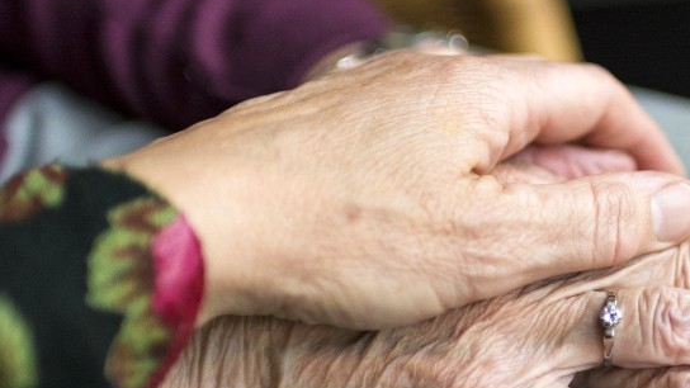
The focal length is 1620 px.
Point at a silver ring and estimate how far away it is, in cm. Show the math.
Location: (609, 326)
Edge pixels: (605, 368), (611, 291)
Size in pixels = √((611 - 605)² + (368 - 291)²) = 77 px
Physical size ≈ 1.7 cm
Depth = focal length · physical size / size in pixels = 1620 · 1.7 / 77 = 35.8 cm
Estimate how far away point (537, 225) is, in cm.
35.1
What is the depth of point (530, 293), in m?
0.364
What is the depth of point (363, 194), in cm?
34.1
